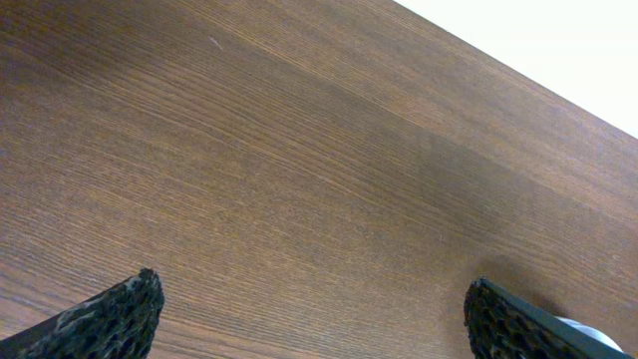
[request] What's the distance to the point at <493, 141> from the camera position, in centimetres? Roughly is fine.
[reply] I'd say 38 cm.
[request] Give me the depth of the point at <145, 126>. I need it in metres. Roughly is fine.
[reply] 0.26 m from the camera.
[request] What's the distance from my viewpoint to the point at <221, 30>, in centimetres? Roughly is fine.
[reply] It's about 31 cm away.
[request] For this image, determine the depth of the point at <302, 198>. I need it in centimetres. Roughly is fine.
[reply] 29 cm from the camera.
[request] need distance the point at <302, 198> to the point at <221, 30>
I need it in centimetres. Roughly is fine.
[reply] approx 18 cm
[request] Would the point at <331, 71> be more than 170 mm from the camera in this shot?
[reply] Yes.
